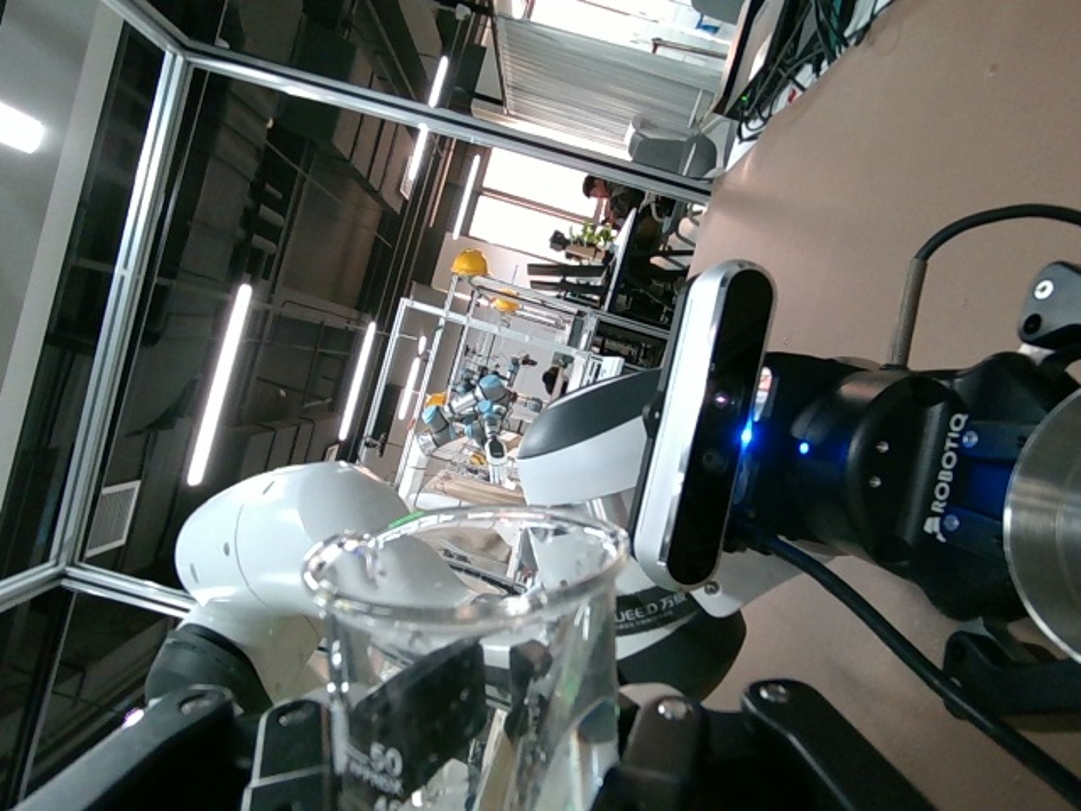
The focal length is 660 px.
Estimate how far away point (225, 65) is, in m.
1.345
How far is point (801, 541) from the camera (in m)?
0.222
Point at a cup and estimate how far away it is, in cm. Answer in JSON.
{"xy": [470, 617], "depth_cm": 9.5}
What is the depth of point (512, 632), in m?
0.100
